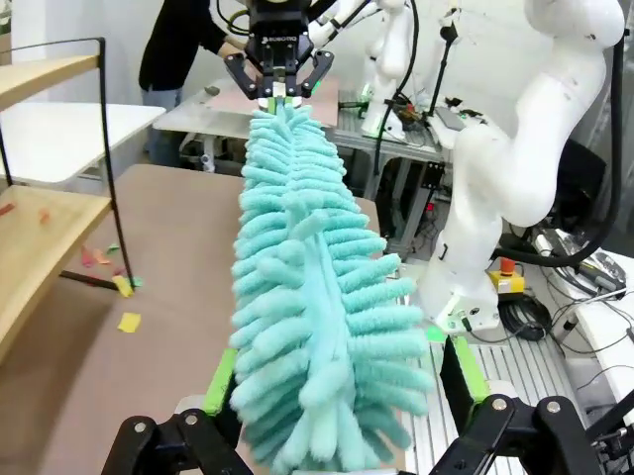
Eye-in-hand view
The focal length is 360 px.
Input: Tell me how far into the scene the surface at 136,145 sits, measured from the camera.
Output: 2.06 m
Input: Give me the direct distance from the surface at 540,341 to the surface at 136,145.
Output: 2.39 m
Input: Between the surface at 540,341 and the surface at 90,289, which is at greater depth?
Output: The surface at 540,341
